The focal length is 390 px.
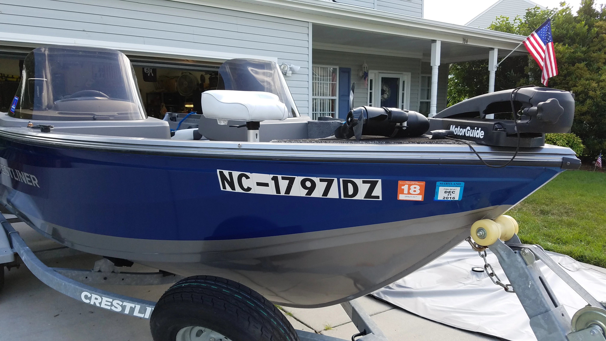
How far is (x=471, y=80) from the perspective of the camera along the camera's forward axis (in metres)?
14.9

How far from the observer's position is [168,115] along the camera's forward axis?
5.29 m

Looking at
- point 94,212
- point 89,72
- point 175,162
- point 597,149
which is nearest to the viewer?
point 175,162

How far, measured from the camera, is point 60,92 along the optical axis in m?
2.90

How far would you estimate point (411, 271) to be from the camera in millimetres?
1969

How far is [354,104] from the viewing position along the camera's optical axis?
38.1 feet

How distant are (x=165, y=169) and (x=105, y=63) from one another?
1.61 meters

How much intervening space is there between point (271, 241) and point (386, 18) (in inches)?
325

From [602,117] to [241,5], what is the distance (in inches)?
367

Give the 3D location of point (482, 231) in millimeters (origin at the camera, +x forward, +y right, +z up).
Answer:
(1635, 757, -256)

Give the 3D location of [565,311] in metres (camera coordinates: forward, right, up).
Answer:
(1.54, 1.04, -0.56)

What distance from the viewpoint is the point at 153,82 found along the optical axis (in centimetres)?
1142

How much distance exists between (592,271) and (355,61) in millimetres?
8869

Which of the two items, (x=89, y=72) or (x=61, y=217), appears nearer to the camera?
(x=61, y=217)

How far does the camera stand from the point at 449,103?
60.6 feet

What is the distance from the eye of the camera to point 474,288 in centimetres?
324

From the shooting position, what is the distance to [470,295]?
10.4ft

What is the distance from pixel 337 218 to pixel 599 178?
869cm

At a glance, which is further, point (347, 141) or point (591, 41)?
point (591, 41)

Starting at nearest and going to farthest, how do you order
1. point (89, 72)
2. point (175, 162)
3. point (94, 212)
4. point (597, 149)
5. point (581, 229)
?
point (175, 162) → point (94, 212) → point (89, 72) → point (581, 229) → point (597, 149)

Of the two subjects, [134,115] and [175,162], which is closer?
[175,162]

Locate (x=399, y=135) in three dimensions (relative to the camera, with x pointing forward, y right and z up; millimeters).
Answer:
(2078, 517, 186)

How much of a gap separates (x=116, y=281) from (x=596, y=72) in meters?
12.6
